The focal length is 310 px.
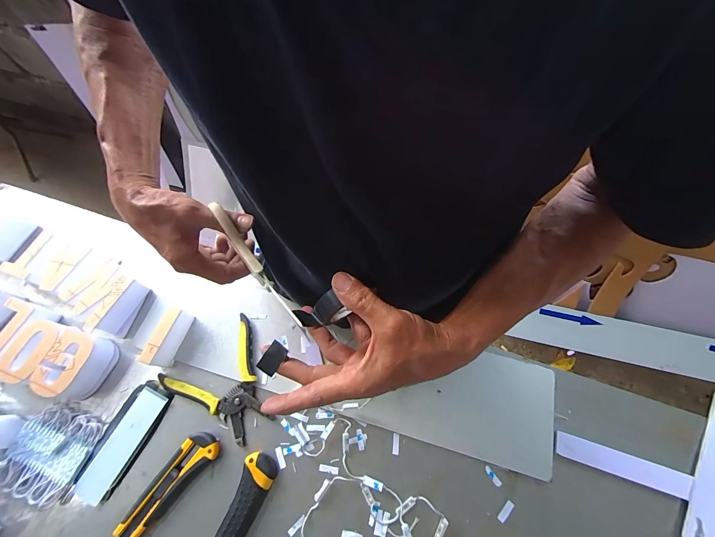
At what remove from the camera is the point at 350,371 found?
0.257 meters

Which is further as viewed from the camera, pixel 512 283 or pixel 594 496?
pixel 594 496

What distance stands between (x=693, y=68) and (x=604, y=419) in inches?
16.65

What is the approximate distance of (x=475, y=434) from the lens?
412 millimetres

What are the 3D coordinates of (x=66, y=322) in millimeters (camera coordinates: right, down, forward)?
(-462, 85, 491)

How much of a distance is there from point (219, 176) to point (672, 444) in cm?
138.1

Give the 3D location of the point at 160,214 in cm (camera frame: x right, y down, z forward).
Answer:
(-19.2, -5.3, 30.2)

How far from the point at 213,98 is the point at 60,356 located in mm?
440

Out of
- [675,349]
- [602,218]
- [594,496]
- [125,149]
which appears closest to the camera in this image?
[602,218]

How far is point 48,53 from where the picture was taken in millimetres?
1261

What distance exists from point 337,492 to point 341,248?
12.29 inches

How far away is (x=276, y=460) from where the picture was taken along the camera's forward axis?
0.404 meters

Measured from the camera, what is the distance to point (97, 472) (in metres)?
0.394

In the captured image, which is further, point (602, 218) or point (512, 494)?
point (512, 494)

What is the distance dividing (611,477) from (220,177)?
1342 mm

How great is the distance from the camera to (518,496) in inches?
15.04

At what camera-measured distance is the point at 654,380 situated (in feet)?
3.701

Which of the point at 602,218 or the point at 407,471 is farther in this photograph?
the point at 407,471

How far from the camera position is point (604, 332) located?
122.1cm

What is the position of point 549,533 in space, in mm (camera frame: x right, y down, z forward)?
(228, 316, 369)

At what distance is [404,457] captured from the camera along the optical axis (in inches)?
15.84

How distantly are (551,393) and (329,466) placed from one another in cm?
31.7

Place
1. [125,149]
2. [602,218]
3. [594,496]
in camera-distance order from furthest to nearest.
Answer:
[594,496], [125,149], [602,218]
